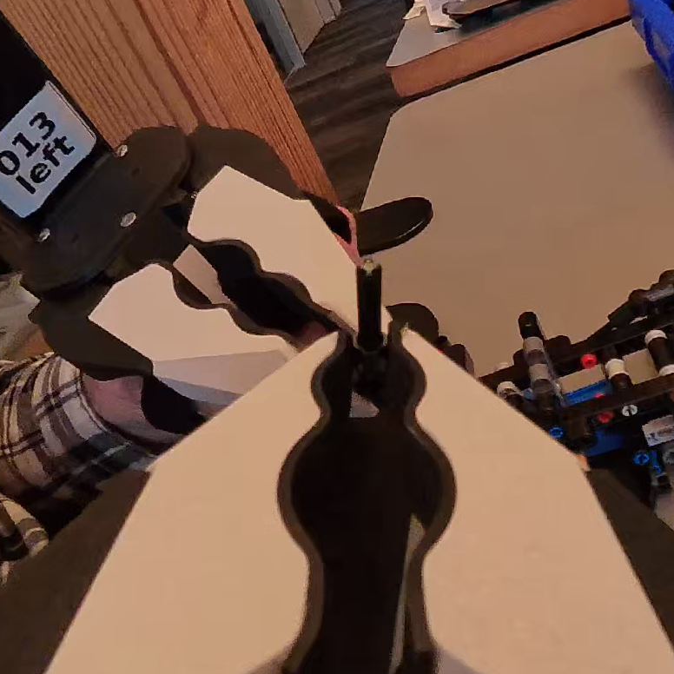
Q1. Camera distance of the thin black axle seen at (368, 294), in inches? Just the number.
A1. 5.3

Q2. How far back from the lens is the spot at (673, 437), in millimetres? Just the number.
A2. 241

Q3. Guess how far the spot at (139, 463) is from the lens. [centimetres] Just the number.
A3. 37.5

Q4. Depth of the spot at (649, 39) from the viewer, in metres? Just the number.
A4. 0.488

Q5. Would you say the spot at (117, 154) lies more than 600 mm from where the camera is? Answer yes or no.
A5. No.

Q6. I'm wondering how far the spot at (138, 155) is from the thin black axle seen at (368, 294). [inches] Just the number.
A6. 5.8

